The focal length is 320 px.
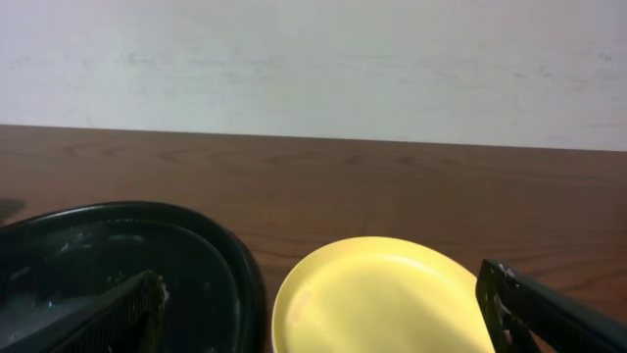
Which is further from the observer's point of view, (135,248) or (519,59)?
(519,59)

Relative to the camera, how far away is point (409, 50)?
531 millimetres

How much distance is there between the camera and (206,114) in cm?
62.7

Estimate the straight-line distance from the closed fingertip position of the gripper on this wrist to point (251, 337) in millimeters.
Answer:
193

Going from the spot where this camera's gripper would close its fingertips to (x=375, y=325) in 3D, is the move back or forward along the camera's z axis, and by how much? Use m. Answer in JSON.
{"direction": "forward", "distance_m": 0.175}

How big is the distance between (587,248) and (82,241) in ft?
1.884

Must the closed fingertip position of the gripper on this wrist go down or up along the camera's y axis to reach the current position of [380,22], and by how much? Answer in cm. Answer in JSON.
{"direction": "up", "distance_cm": 28.5}

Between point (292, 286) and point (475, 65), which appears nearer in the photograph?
point (292, 286)

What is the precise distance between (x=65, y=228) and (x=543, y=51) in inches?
28.65

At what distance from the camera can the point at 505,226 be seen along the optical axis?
0.394 m

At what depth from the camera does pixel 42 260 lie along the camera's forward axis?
335 mm

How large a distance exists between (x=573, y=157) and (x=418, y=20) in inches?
14.31

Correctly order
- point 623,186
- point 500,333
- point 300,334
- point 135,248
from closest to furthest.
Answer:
point 500,333 < point 300,334 < point 135,248 < point 623,186

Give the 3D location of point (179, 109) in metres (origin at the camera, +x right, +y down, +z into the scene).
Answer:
(-0.259, -0.130, 0.628)

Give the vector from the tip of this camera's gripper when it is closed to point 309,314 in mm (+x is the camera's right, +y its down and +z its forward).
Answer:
(-1, 86, 181)

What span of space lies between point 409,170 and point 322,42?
0.852 ft

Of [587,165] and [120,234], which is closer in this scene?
[120,234]

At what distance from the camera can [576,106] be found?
0.539m

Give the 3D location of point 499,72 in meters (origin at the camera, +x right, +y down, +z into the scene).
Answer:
(0.316, -0.173, 0.529)

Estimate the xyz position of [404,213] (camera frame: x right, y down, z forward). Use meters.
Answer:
(0.123, 0.050, 0.417)

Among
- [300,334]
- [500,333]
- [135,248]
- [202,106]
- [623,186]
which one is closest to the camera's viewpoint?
[500,333]

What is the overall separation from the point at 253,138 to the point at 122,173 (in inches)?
9.23

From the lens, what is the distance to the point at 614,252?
353 millimetres

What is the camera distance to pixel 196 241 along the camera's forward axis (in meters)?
0.361

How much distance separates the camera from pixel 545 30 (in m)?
0.493

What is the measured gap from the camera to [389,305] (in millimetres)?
286

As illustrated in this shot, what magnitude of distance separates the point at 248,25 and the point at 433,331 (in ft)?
1.704
